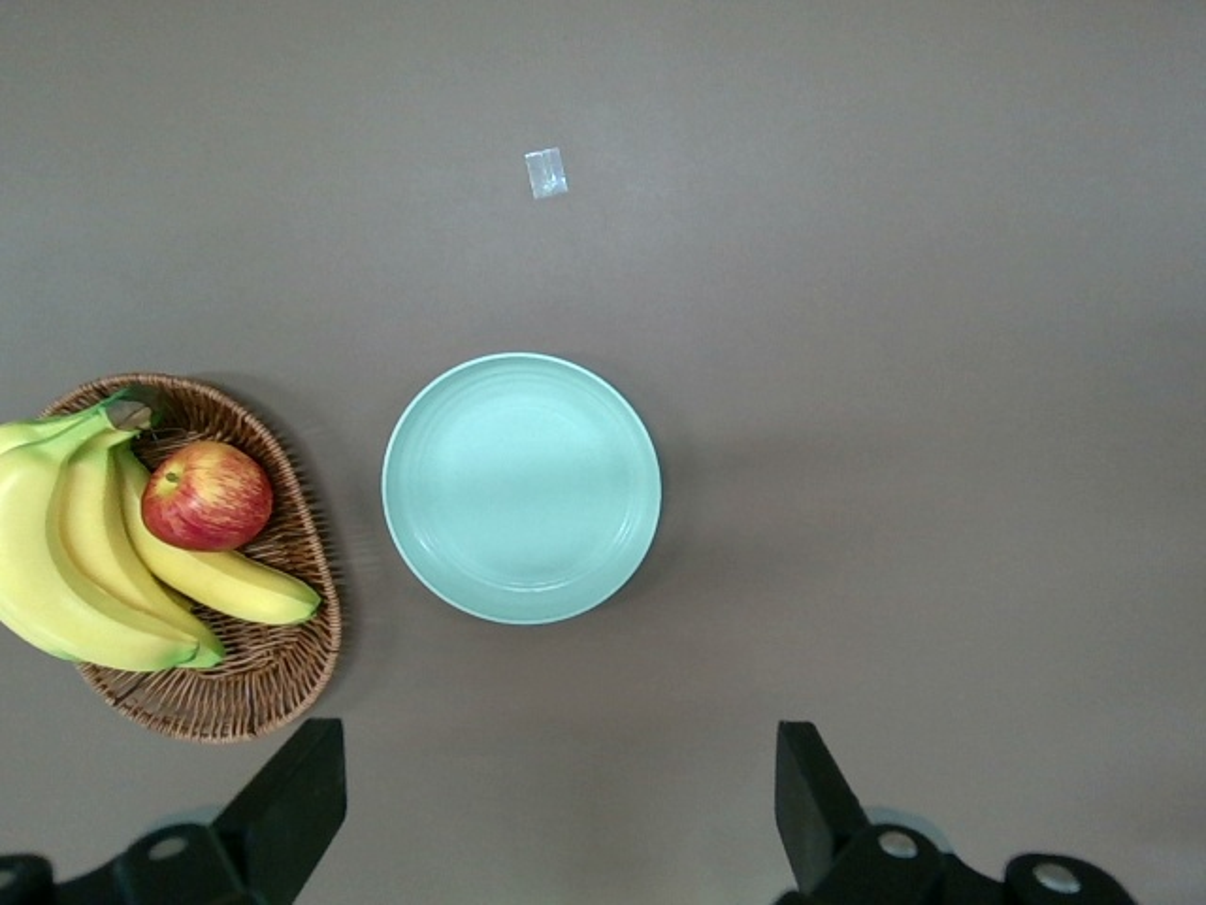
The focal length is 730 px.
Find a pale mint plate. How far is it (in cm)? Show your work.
Position in the image: (521, 479)
Edge pixels: (383, 488), (660, 488)
Size in the image = 660 - 383 = 277 px
True size ≈ 19.7 cm
Distance from the camera = focal length × true size / size in the image = 730 × 19.7 / 277 = 51.9 cm
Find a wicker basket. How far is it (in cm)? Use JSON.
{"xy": [274, 674], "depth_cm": 55.5}
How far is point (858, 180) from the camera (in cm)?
49.8
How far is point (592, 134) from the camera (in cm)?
49.3
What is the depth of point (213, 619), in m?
0.551
